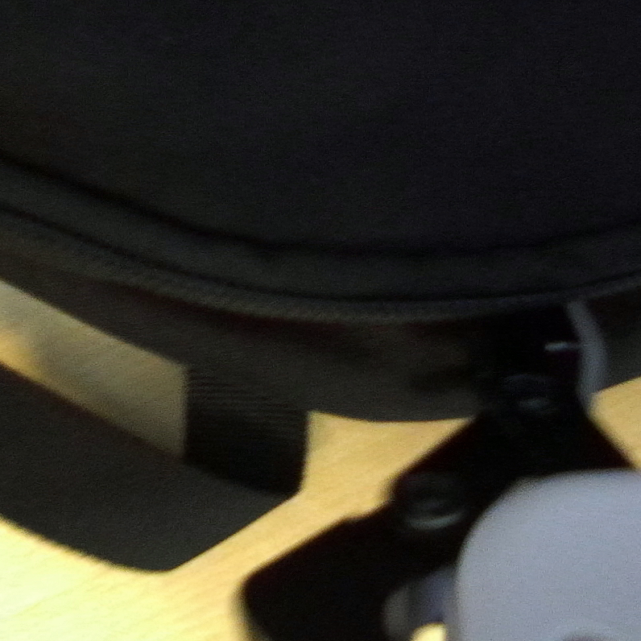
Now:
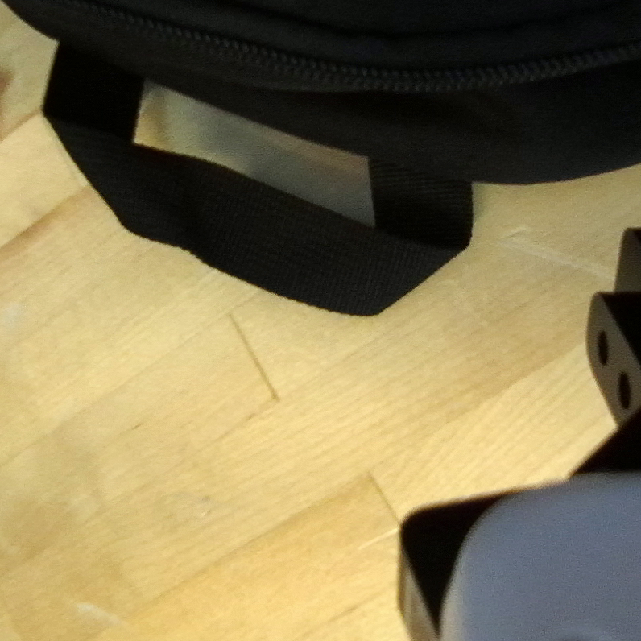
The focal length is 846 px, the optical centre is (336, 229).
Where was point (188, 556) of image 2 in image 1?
out of view
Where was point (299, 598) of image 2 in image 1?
out of view
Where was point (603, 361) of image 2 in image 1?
on the gripper
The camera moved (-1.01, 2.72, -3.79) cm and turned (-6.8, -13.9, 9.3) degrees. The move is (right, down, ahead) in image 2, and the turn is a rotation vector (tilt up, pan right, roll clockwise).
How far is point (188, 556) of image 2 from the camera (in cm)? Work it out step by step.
Match in image 1: out of view, so can't triangulate
Depth by eye ≈ 23.8 cm
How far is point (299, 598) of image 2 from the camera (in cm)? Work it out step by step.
Match in image 1: out of view, so can't triangulate
Depth by eye ≈ 22.9 cm
